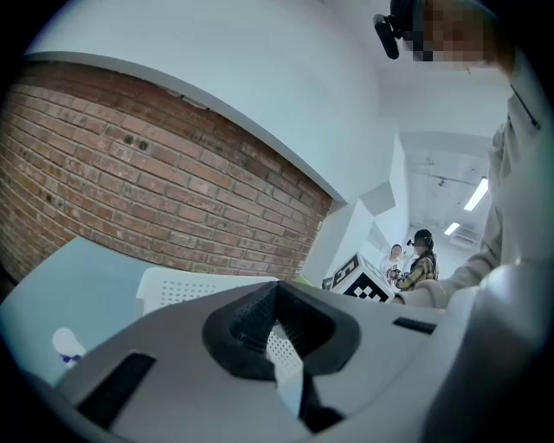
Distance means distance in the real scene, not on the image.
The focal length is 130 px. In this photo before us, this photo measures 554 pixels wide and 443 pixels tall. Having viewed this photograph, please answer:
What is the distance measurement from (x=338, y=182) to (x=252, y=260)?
2.177 ft

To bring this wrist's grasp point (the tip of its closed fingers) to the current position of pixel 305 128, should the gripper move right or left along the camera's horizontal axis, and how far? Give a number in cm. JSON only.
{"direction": "right", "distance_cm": 12.0}

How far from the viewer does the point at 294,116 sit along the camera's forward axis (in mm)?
455

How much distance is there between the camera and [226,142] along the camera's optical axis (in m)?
0.48

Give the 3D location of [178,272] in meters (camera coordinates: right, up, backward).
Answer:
(-0.205, -0.113, -0.225)

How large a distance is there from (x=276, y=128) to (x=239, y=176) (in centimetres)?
25.3

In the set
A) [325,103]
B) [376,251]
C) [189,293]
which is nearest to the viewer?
[189,293]

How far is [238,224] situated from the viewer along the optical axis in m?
0.60

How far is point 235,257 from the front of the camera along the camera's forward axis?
637 millimetres

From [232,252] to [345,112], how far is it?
1035mm

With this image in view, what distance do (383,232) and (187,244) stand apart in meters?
1.97

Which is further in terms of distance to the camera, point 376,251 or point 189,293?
point 376,251

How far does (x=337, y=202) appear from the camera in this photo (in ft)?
2.91

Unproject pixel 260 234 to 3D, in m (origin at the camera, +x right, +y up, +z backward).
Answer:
(-0.087, -0.083, -0.679)

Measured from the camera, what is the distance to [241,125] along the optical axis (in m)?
0.43

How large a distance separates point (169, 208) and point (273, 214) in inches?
18.90

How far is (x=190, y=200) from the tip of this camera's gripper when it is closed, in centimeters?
51.9

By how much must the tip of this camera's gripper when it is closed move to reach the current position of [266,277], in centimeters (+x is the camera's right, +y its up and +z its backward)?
(-4.1, -13.0, -28.1)

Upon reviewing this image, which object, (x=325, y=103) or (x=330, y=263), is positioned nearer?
(x=325, y=103)

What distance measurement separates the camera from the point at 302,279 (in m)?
0.43

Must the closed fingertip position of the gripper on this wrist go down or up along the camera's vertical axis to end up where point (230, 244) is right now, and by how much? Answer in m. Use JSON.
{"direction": "down", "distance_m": 0.069}

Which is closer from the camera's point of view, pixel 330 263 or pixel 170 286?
pixel 170 286

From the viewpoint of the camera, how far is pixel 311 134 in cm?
52.1

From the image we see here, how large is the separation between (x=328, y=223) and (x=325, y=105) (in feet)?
2.39

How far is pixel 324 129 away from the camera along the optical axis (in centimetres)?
55.1

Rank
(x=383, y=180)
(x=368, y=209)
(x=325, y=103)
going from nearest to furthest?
(x=325, y=103) < (x=383, y=180) < (x=368, y=209)

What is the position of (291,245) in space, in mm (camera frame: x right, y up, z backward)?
(92, -166, -818)
